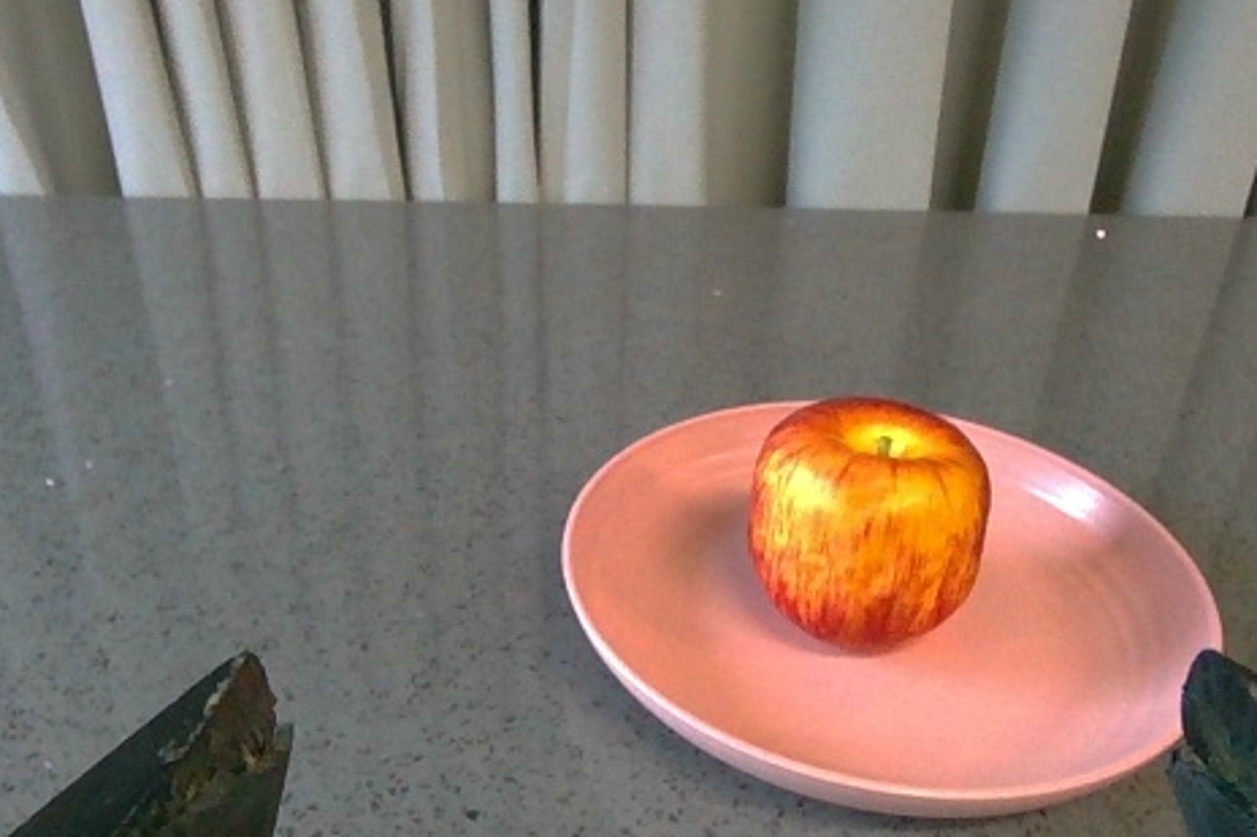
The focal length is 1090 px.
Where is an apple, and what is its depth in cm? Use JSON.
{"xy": [868, 486], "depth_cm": 29.5}
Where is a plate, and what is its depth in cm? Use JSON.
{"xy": [1036, 697], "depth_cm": 31.2}
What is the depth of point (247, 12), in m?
0.647
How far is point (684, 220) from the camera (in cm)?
70.2
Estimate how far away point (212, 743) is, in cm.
8.3
